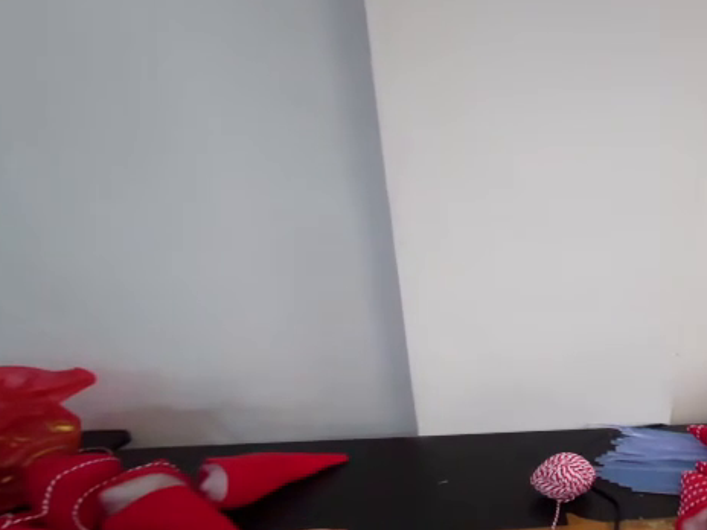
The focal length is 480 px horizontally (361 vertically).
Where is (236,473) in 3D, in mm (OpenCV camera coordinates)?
(-136, 322, 642)

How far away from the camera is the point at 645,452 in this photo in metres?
0.562

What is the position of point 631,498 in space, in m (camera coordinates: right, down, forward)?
(0.306, 0.381, 0.478)

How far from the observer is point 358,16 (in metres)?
0.655

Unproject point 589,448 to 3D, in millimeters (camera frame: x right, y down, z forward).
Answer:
(308, 353, 615)

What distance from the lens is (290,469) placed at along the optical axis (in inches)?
26.85

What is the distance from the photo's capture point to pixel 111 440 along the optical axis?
0.995m

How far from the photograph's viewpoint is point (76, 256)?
92.5 centimetres

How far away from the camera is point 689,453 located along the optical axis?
1.723 feet

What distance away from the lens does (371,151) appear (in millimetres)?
692

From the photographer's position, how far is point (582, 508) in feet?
1.612

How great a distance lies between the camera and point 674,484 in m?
0.475
